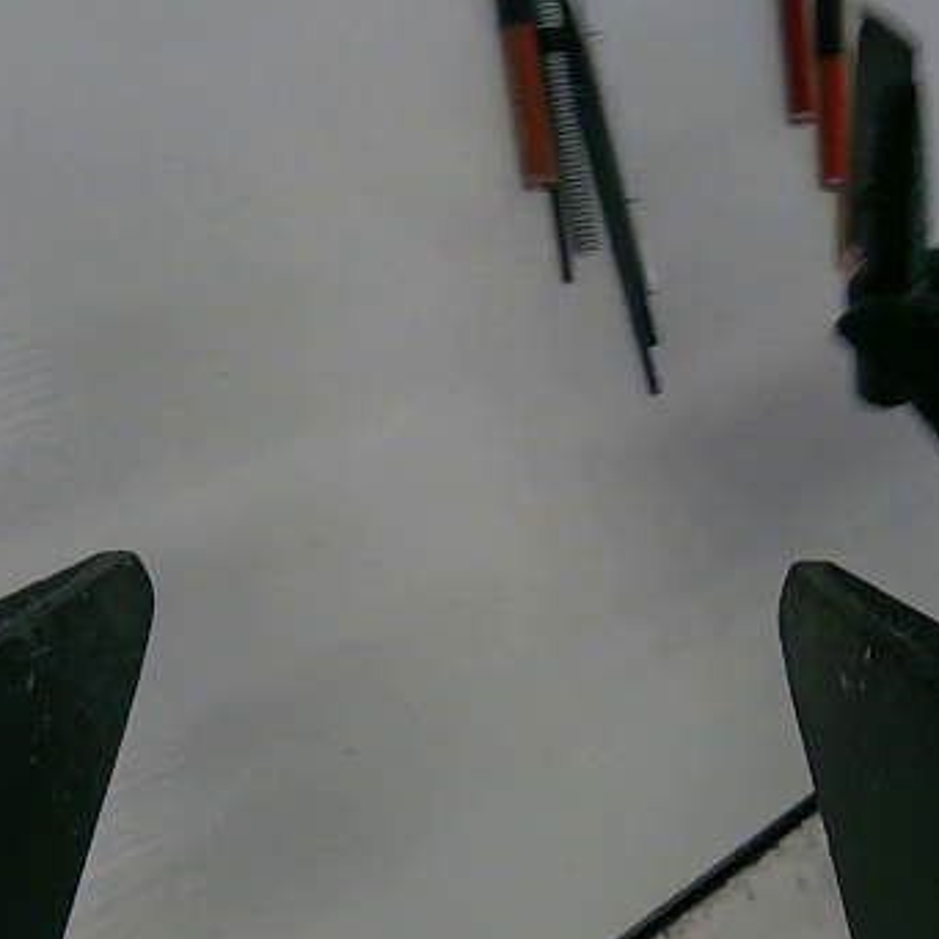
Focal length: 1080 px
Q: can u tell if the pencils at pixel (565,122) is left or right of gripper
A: Right.
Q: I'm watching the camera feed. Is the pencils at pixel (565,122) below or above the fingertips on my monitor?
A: Above.
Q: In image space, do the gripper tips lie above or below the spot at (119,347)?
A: Below.
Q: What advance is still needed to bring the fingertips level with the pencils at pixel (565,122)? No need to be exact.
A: 31 cm.
